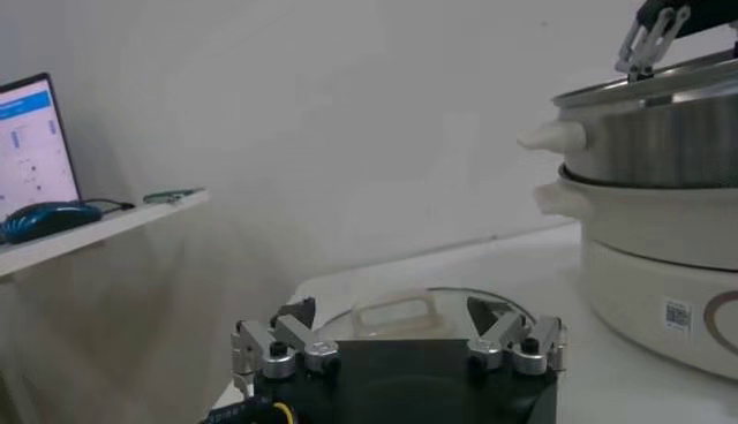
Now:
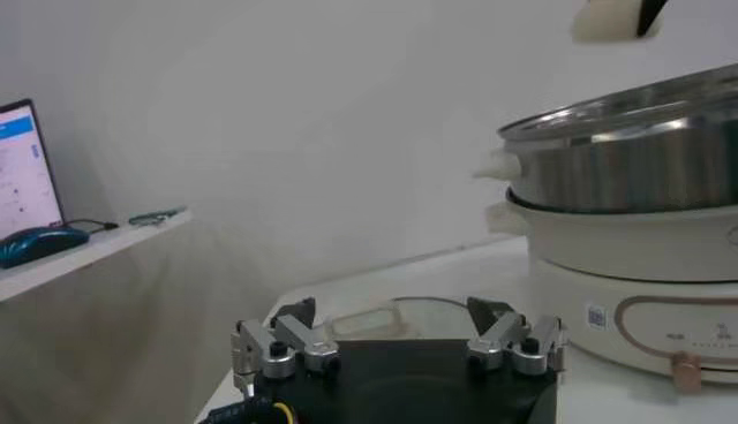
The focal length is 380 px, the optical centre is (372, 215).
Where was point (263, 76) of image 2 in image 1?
[286, 49]
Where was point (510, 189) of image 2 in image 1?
[564, 166]
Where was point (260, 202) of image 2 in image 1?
[280, 184]
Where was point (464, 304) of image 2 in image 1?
[502, 296]
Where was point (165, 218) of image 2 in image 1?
[181, 196]
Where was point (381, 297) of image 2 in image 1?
[408, 287]
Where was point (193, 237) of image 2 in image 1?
[211, 220]
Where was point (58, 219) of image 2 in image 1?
[75, 198]
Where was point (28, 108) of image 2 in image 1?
[45, 83]
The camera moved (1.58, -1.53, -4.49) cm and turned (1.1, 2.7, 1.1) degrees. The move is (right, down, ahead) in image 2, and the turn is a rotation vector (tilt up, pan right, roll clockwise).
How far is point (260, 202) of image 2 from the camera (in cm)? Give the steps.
In image 1: (280, 184)
Lens distortion: small
Without the rotation = (280, 184) rotated by (-1.1, -2.7, -1.1) degrees = (260, 193)
Parallax in y = 193 − 202 = -9 px, too small to triangulate
Depth ≈ 74.0 cm
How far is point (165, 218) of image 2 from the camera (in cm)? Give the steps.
In image 1: (181, 196)
Lens distortion: small
Without the rotation = (181, 196) rotated by (-1.1, -2.7, -1.1) degrees = (158, 207)
Parallax in y = 207 − 218 = -11 px
Pixels from centre = 207 − 215 = -8 px
Depth = (focal length × move down − pixels from centre × move ahead) / parallax = (380 × (-1.53) − (-8) × (-4.49)) / (-11) = (-581.4 − 35.92) / (-11) = -617.32 / (-11) = 56.1 cm
